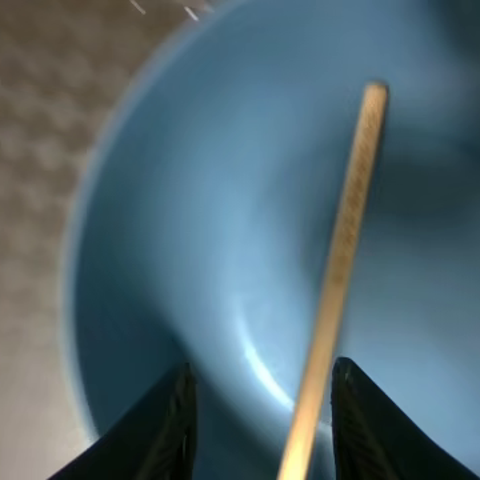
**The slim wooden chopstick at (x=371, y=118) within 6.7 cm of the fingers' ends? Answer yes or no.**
No

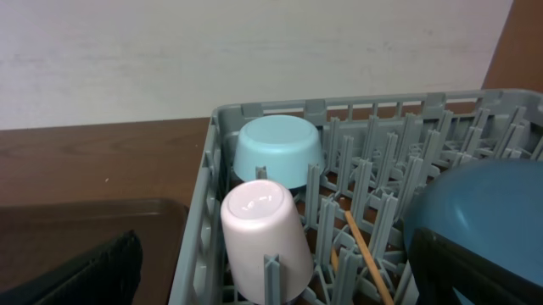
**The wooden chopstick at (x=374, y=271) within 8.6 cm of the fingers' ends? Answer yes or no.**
No

